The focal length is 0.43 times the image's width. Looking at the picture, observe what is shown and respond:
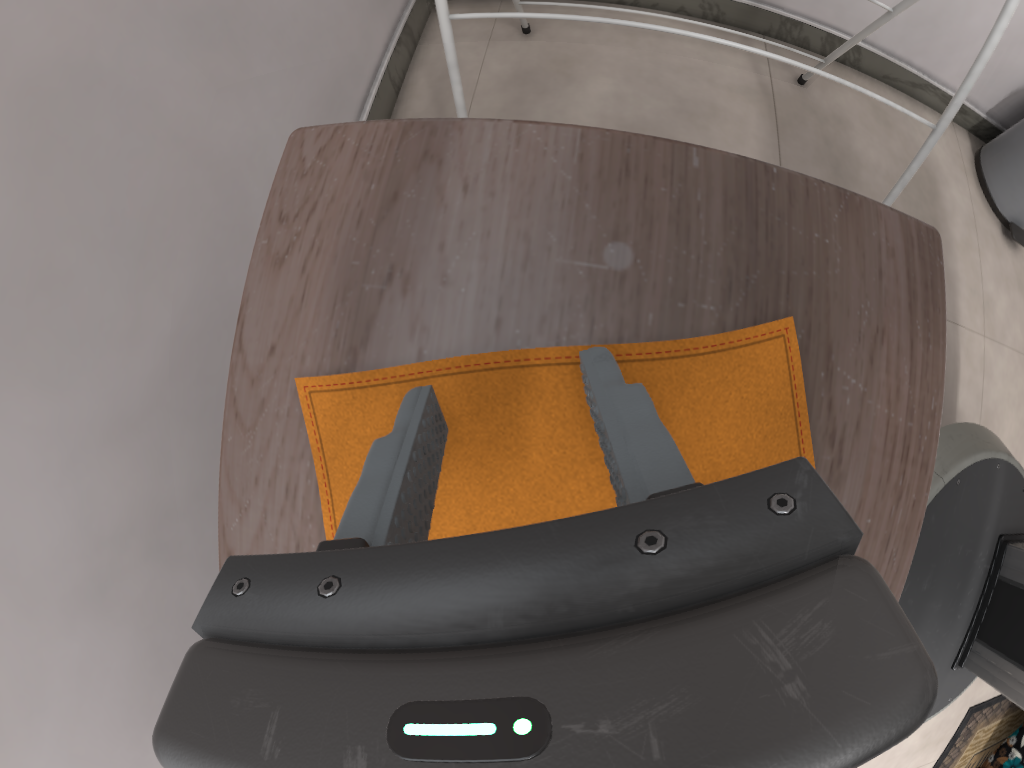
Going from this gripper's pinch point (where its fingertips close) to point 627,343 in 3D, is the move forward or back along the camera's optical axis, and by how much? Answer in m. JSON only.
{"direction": "forward", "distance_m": 0.028}

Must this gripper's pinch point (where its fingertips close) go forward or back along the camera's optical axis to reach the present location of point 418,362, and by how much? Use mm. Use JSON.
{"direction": "forward", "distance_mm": 41}

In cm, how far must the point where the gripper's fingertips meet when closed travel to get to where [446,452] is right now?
5.4

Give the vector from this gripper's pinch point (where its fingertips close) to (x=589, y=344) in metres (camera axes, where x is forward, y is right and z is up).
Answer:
(0.031, 0.034, 0.020)

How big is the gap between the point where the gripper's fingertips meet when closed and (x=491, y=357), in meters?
0.04

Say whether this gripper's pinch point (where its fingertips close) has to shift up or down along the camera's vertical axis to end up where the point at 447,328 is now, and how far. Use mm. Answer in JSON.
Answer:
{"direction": "up", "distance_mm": 28}

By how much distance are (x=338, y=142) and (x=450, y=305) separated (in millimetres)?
122

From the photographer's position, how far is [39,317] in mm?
213

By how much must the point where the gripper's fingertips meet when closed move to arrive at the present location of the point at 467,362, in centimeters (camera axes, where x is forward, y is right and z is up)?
(3.7, -1.9, 1.2)

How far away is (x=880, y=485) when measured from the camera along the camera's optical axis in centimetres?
16.2

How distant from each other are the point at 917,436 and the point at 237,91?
2.311 ft

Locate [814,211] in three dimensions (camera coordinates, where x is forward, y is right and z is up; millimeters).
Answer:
(171, 152, 87)

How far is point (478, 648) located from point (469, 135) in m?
0.22

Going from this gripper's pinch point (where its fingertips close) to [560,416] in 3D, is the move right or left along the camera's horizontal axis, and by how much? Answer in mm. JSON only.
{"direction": "right", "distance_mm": 21}

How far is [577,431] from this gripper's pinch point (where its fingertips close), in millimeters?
45

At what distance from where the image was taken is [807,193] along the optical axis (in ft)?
0.56

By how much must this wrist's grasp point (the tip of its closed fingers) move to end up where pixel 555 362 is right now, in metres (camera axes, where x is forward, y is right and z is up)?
(0.032, 0.019, 0.012)

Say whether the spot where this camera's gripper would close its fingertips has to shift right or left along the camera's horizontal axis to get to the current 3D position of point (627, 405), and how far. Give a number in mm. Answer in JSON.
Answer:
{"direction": "right", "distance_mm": 30}

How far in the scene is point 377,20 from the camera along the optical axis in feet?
1.94

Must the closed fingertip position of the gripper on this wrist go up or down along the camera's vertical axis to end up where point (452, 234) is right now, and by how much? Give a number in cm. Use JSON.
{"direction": "up", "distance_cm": 7.2}
